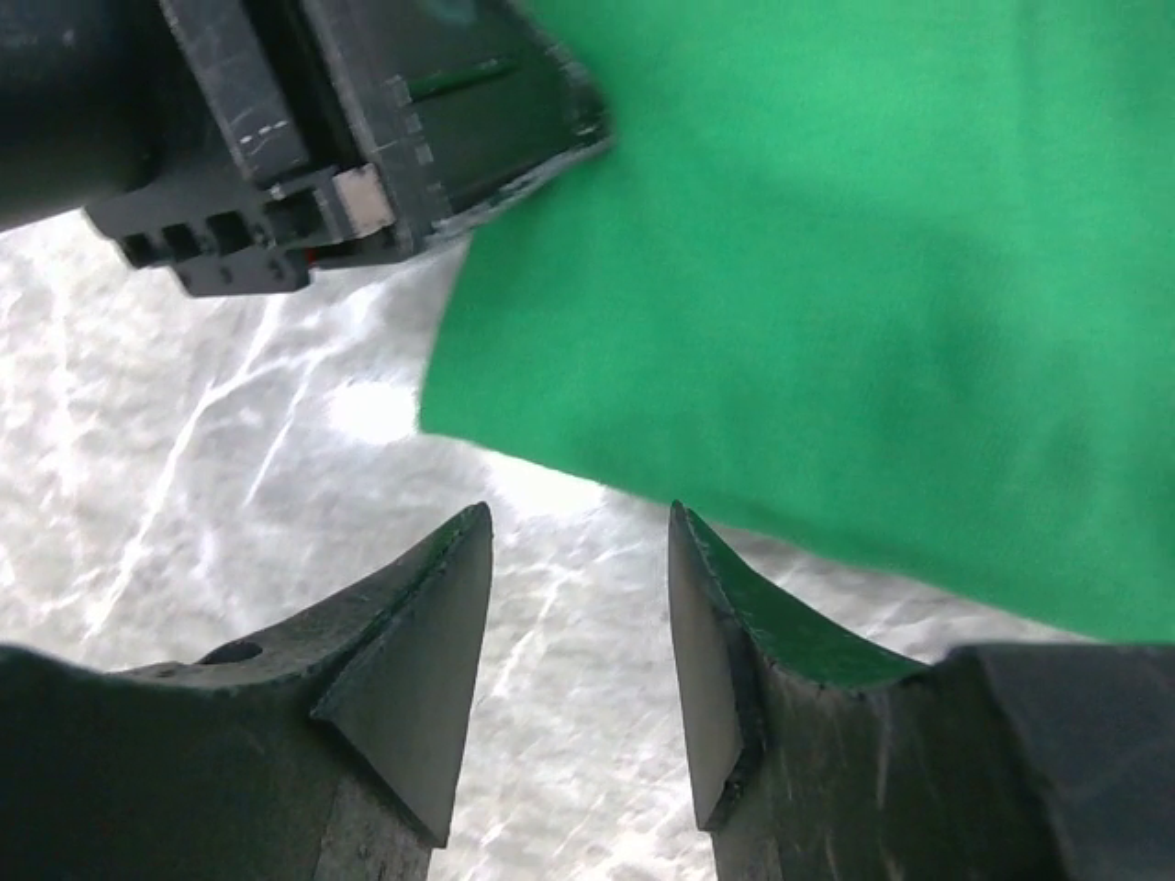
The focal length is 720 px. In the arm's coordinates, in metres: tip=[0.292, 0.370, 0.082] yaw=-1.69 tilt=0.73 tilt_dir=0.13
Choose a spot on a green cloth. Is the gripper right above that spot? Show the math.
Green cloth: pixel (850, 307)
Going straight down, the gripper lands at: (629, 468)
Offset right in the image: about 0.057 m
Offset up in the image: about 0.045 m
Image right, in the arm's axes = (cos(yaw), sin(yaw)) = (cos(-1.69), sin(-1.69)) = (-0.119, -0.993)
Image up, in the arm's axes = (-sin(yaw), cos(yaw)) = (0.993, -0.119)
Move = offset right * image right + offset up * image up = 0.057 * (-0.119, -0.993) + 0.045 * (0.993, -0.119) = (0.038, -0.062) m
Goal = tip + move = (0.292, 0.370) + (0.038, -0.062) = (0.330, 0.308) m
Distance to move = sqrt(0.038^2 + (-0.062)^2) = 0.073 m
Lined up (within 0.02 m)? 0.073 >= 0.02, so no
